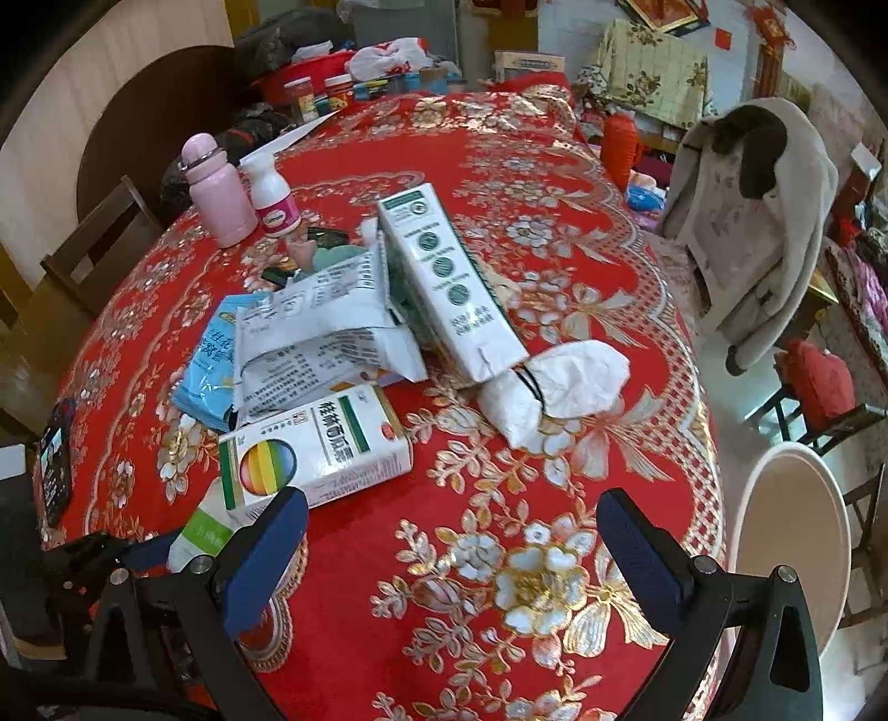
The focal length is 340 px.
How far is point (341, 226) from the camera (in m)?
0.345
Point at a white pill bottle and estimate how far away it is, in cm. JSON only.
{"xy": [275, 200], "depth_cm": 31.2}
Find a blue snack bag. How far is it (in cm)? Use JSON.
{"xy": [206, 361], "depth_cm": 22.0}
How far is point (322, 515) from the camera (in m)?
0.182
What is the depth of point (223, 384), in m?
0.211
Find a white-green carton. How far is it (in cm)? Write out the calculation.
Pixel: (449, 283)
Edge pixels: (414, 302), (477, 266)
Size in pixels = √((477 - 414)² + (302 - 266)²) = 73 px
True size ≈ 3.9 cm
Distance from the camera = focal length · true size / size in pixels = 340 · 3.9 / 73 = 18.2 cm
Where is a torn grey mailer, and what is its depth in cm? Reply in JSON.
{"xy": [328, 333], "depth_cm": 16.7}
